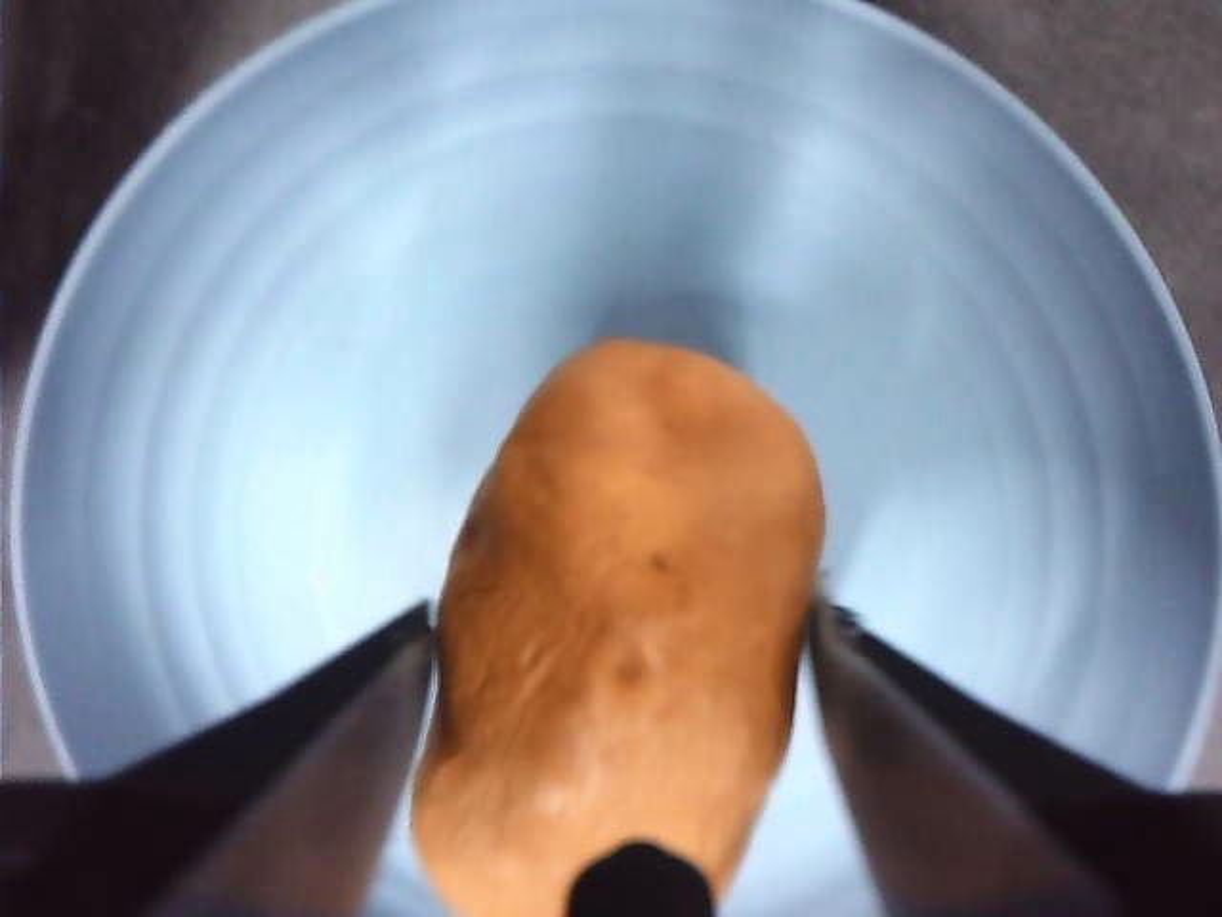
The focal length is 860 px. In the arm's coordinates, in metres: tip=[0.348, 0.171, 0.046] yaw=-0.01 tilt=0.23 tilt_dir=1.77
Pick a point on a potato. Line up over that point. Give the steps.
Potato: at (623, 612)
Where the gripper would land: (625, 622)
Offset right in the picture ≈ 0.001 m
Offset up in the picture ≈ 0.012 m
Picture right, in the arm's axes = (cos(yaw), sin(yaw)) = (cos(-0.01), sin(-0.01)) = (1.000, -0.010)
Picture up, in the arm's axes = (-sin(yaw), cos(yaw)) = (0.010, 1.000)
Move = offset right × picture right + offset up × picture up = 0.001 × (1.000, -0.010) + 0.012 × (0.010, 1.000) = (0.001, 0.012) m
Goal = tip + move = (0.348, 0.171) + (0.001, 0.012) = (0.349, 0.183) m
Length of the move = √(0.001² + 0.012²) = 0.012 m
Already lined up (within 0.02 m)? 0.012 < 0.02, so yes
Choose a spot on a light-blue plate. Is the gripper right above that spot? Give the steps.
Light-blue plate: at (247, 381)
Where the gripper would land: (625, 622)
Offset right in the picture ≈ -0.068 m
Offset up in the picture ≈ 0.035 m
Picture right, in the arm's axes = (cos(yaw), sin(yaw)) = (cos(-0.01), sin(-0.01)) = (1.000, -0.010)
Picture up, in the arm's axes = (-sin(yaw), cos(yaw)) = (0.010, 1.000)
Move = offset right × picture right + offset up × picture up = -0.068 × (1.000, -0.010) + 0.035 × (0.010, 1.000) = (-0.068, 0.036) m
Goal = tip + move = (0.348, 0.171) + (-0.068, 0.036) = (0.280, 0.207) m
Length of the move = √((-0.068)² + 0.036²) = 0.077 m
Lined up (within 0.02 m)? 0.077 ≥ 0.02, so no
